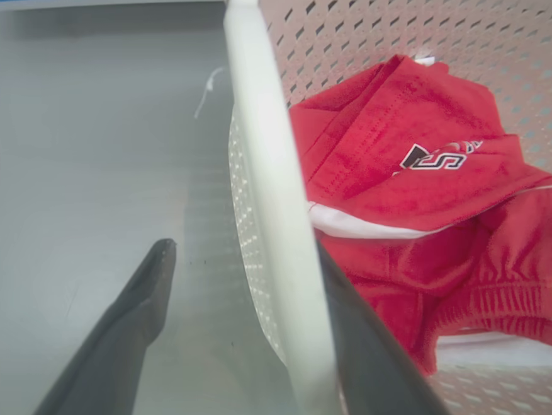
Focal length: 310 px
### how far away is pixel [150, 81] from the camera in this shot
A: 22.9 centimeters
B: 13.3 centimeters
A

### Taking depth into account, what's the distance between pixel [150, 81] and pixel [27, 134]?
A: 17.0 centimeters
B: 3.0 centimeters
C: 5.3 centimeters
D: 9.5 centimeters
D

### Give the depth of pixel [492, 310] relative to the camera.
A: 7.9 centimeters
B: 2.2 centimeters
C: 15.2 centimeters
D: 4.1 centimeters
C

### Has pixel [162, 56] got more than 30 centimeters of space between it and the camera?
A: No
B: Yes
A

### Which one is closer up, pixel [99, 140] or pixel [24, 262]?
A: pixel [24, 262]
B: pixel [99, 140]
A

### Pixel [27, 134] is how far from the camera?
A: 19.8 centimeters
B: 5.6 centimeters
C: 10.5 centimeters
A

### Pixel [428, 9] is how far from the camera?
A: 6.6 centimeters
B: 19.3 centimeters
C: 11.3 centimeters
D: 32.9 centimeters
B

